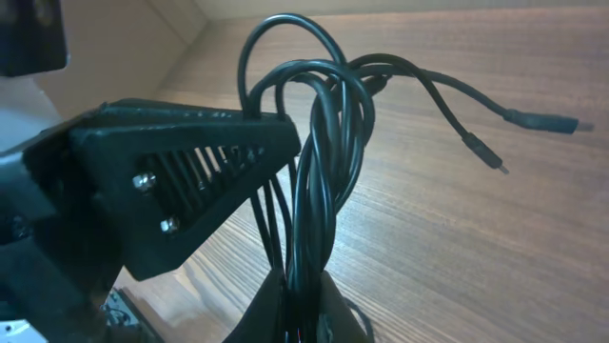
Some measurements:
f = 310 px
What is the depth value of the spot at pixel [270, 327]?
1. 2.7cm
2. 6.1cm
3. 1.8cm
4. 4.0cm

2

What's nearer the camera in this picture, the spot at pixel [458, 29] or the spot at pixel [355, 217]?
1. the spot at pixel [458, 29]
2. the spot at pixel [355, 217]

2

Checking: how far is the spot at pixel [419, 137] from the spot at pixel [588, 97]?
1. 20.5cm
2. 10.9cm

1

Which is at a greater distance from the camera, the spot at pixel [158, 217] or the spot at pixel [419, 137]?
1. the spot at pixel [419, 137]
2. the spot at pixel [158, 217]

1

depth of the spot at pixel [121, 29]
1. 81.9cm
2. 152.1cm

1

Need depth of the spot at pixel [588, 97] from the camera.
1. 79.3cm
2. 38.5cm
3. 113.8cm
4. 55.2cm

2

